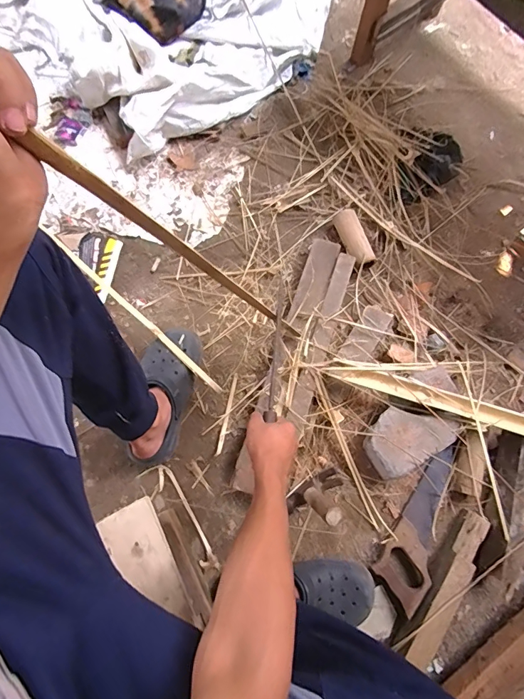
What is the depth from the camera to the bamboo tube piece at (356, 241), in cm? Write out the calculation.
Edge pixels: (340, 210), (366, 265)
True size across the view ≈ 13.6 cm
Size in the image = √((366 - 340)² + (265 - 210)²) = 61 px
Focal length ≈ 400 px
Distance = focal length · true size / size in the image = 400 · 13.6 / 61 = 89.2 cm
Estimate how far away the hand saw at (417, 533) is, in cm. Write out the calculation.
Edge pixels: (455, 448), (380, 585)
True size across the view ≈ 29.3 cm
Size in the image = √((455 - 380)² + (585 - 448)²) = 156 px
Distance = focal length · true size / size in the image = 400 · 29.3 / 156 = 75.1 cm
